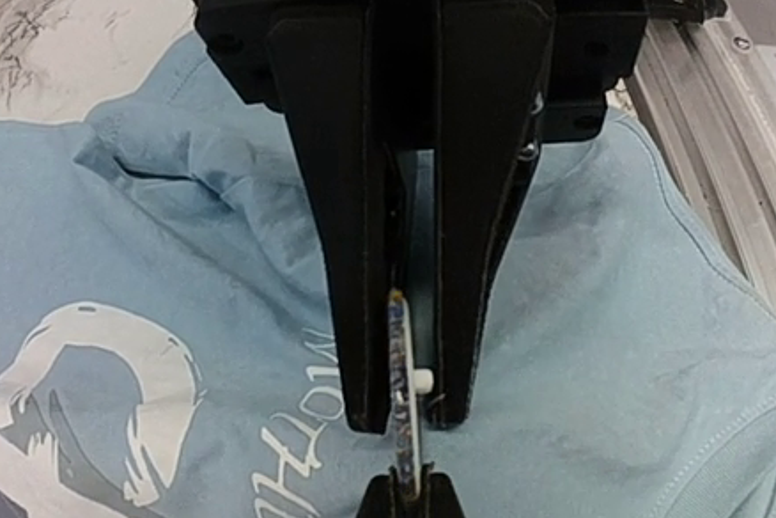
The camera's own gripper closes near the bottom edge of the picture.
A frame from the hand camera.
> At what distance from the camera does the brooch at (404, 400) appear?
I'd estimate 9.4cm.
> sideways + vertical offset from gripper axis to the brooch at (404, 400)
That's 0.1cm to the left and 1.7cm up.
